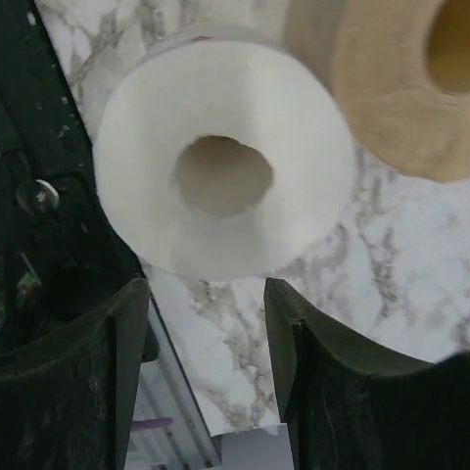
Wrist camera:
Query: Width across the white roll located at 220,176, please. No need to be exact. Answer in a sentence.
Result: From the image, the width of the white roll located at 220,176 is estimated at 10 centimetres.
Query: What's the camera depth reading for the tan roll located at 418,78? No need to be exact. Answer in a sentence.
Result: The tan roll located at 418,78 has a depth from the camera of 15 centimetres.
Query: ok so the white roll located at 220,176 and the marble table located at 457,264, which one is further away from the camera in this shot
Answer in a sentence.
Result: Of the white roll located at 220,176 and the marble table located at 457,264, the one sitting further away is the marble table.
